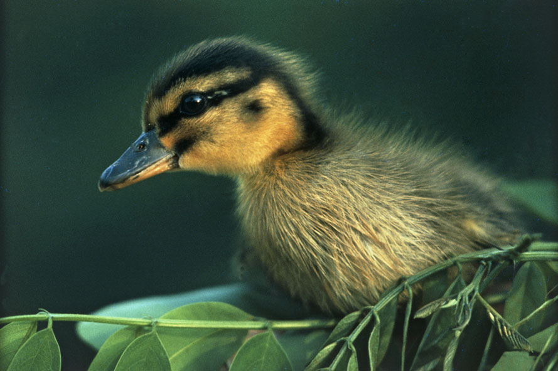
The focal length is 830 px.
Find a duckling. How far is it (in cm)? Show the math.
Position in the image: (312, 175)
Opposite edges: (149, 93), (513, 241)
Size in pixels = √((513 - 149)² + (241 - 93)²) = 393 px
Actual size ≈ 9.5 cm
Distance = focal length · actual size / size in pixels = 830 · 9.5 / 393 = 20.1 cm
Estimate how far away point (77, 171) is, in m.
0.271
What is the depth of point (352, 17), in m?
0.212
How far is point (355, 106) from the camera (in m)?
0.219
